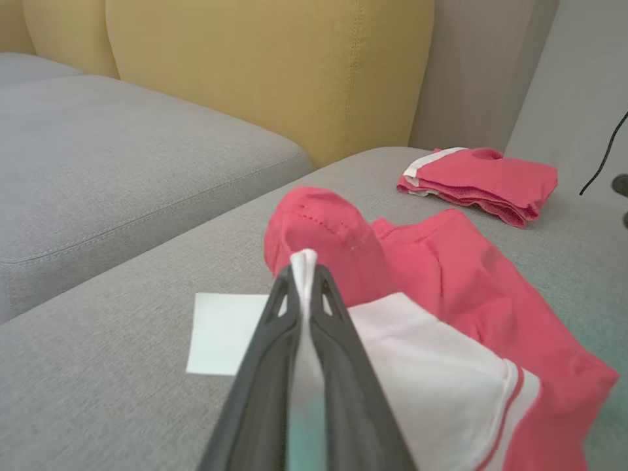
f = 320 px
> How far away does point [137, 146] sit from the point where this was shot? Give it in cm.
Somewhere near 52.9 cm.
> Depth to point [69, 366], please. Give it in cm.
Somewhere near 19.0 cm.
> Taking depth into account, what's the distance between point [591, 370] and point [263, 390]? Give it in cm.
It's about 21.5 cm.
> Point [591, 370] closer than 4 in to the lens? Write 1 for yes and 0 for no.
0
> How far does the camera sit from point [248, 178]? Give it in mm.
Depth: 534 mm.
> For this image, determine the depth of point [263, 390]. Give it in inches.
Point [263, 390] sits about 2.4 in away.
